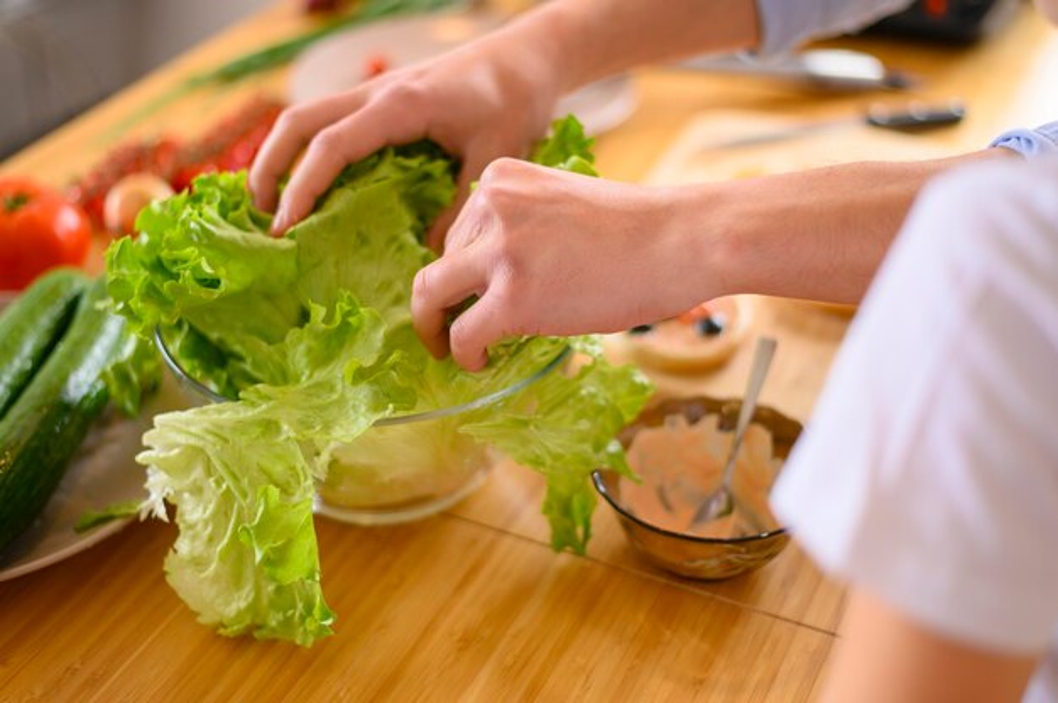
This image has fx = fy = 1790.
the bowl with dip seen at [695, 475] aperture needed = 11.4 cm
the knife seen at [872, 117] size along longest axis = 21.2 cm
length (the white plate seen at [428, 44]) = 28.3 cm
the glass bowl seen at [404, 438] depth value = 97.2 cm
